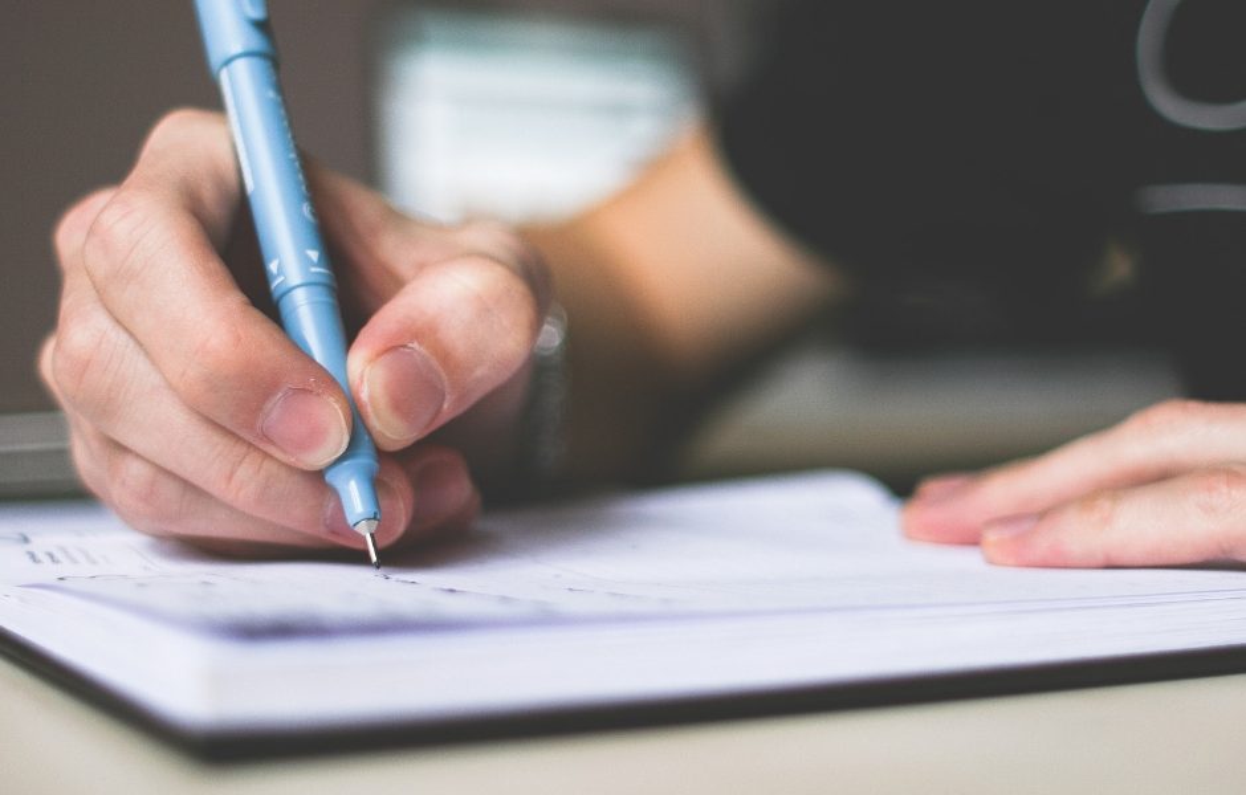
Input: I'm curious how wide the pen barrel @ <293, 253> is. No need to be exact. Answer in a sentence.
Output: The breadth of the pen barrel @ <293, 253> is about 1 centimetre.
